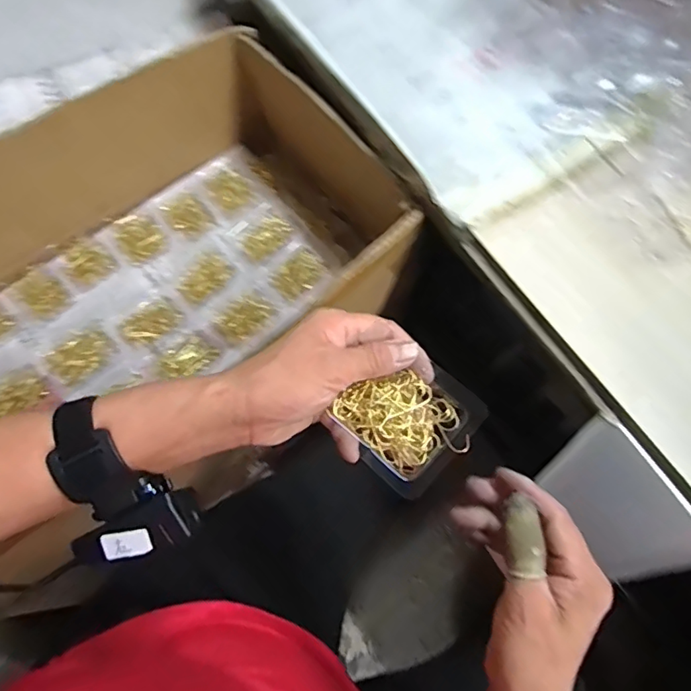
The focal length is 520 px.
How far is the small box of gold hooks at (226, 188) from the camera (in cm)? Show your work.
Endpoints: (218, 172), (243, 207)
Actual span ≈ 5.6 cm
Apparent span = √((243 − 218)² + (207 − 172)²) = 43 px
Distance = focal length × actual span ÷ apparent span = 520 × 5.6 ÷ 43 = 67.7 cm
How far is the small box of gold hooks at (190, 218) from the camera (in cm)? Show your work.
Endpoints: (173, 198), (201, 235)
Actual span ≈ 5.9 cm
Apparent span = √((201 − 173)² + (235 − 198)²) = 46 px
Distance = focal length × actual span ÷ apparent span = 520 × 5.9 ÷ 46 = 66.7 cm
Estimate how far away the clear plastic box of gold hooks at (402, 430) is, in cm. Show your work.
Endpoints: (348, 387), (435, 479)
Actual span ≈ 8.0 cm
Apparent span = √((435 − 348)² + (479 − 387)²) = 127 px
Distance = focal length × actual span ÷ apparent span = 520 × 8.0 ÷ 127 = 32.8 cm
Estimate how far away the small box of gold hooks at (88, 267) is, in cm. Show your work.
Endpoints: (67, 277), (105, 248)
Actual span ≈ 5.9 cm
Apparent span = √((105 − 67)² + (277 − 248)²) = 48 px
Distance = focal length × actual span ÷ apparent span = 520 × 5.9 ÷ 48 = 63.9 cm
